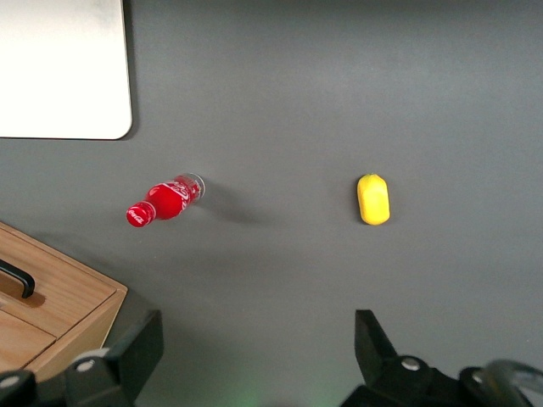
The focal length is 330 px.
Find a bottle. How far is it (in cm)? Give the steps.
Location: (168, 198)
Edges: (157, 184), (173, 216)
Size in pixels = sqrt((173 - 157)^2 + (216 - 184)^2) = 36 px
Physical size ≈ 4.8 cm
Distance = focal length * physical size / size in pixels = 330 * 4.8 / 36 = 44.0 cm
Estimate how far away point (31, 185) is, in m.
0.577
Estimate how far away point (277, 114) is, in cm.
51.8
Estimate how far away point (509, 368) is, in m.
0.593
